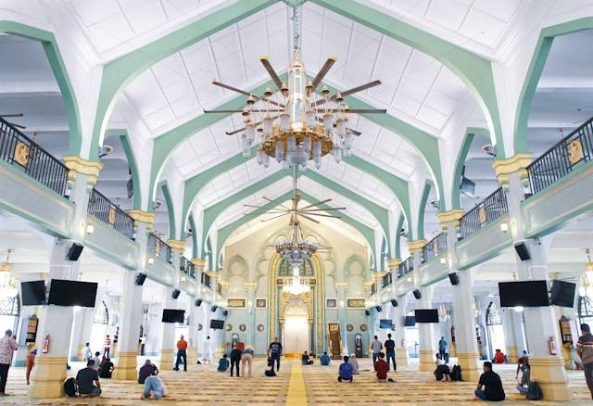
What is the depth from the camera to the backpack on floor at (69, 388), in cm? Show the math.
Edge pixels: (68, 377), (71, 397)
True size across the view ≈ 31.4 cm
Apparent size = √((71 - 68)² + (397 - 377)²) = 20 px
Focal length ≈ 440 px
Distance = focal length · true size / apparent size = 440 · 31.4 / 20 = 690.8 cm
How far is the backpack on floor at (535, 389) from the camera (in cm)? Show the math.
Edge pixels: (534, 380), (534, 400)
True size across the view ≈ 30.3 cm
Apparent size = 400 - 380 = 20 px
Distance = focal length · true size / apparent size = 440 · 30.3 / 20 = 666.6 cm
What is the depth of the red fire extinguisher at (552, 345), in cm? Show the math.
Edge pixels: (550, 336), (553, 355)
True size across the view ≈ 30.6 cm
Apparent size = √((553 - 550)² + (355 - 336)²) = 19 px
Distance = focal length · true size / apparent size = 440 · 30.6 / 19 = 708.6 cm
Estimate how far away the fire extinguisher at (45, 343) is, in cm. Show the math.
Edge pixels: (48, 334), (44, 353)
True size across the view ≈ 31.3 cm
Apparent size = √((48 - 44)² + (353 - 334)²) = 19 px
Distance = focal length · true size / apparent size = 440 · 31.3 / 19 = 724.8 cm
